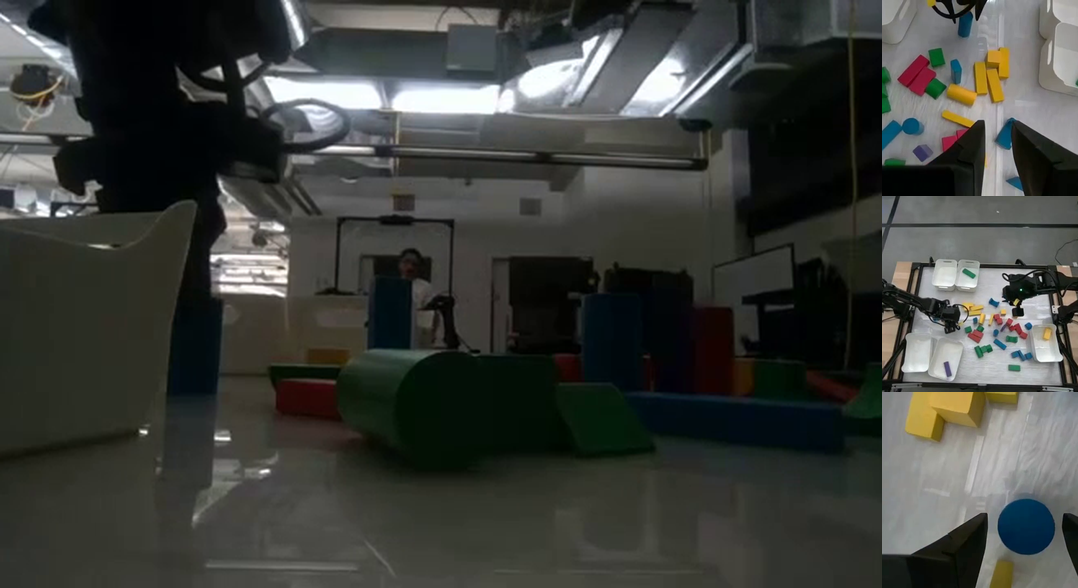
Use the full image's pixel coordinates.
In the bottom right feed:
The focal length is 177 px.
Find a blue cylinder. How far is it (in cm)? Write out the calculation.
Pixel: (1026, 526)
Edges: (997, 526), (1054, 526)
Apparent size = 1054 − 997 = 57 px
Real size ≈ 2.9 cm
Distance = focal length × real size / apparent size = 177 × 2.9 / 57 = 9.0 cm
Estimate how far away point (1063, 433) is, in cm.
14.6
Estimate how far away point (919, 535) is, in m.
0.16
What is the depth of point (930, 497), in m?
0.16
